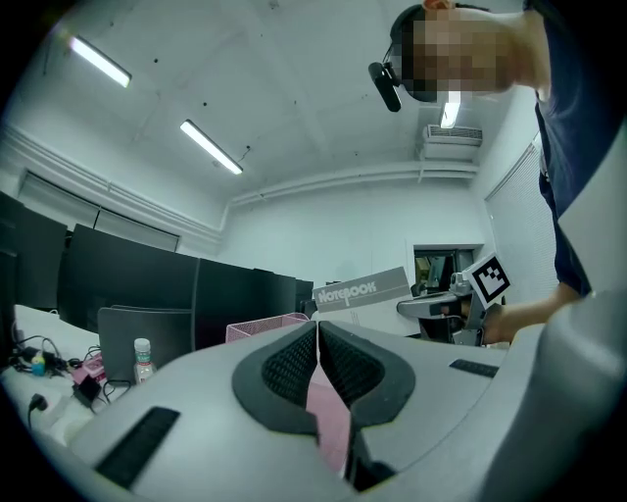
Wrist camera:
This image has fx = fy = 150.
lens-to-notebook at [361, 291] distance (metres):
0.3
direct distance point [322, 218]–the notebook at [361, 291] (metres):
2.4
point [322, 218] depth (metres):
2.6
Euclidean distance point [316, 164] to point [409, 186] (metres):
1.8
